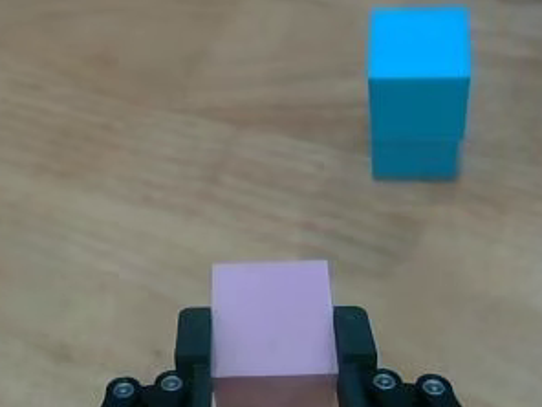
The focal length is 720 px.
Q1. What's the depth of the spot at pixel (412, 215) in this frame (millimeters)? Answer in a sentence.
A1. From the viewpoint of this photo, the spot at pixel (412, 215) is 256 mm away.

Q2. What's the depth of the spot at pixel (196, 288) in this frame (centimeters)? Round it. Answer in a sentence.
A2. Measured from the camera, the spot at pixel (196, 288) is 25 cm away.

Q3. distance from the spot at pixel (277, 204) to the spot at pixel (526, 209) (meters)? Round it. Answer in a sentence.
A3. From the spot at pixel (277, 204) to the spot at pixel (526, 209) it is 0.09 m.

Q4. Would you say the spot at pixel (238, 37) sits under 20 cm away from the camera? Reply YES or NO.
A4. NO

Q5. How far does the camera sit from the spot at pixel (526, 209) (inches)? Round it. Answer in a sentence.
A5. The estimated depth of the spot at pixel (526, 209) from the camera is 10 in.

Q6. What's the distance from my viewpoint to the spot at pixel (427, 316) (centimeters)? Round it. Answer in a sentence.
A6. The depth of the spot at pixel (427, 316) is 24 cm.

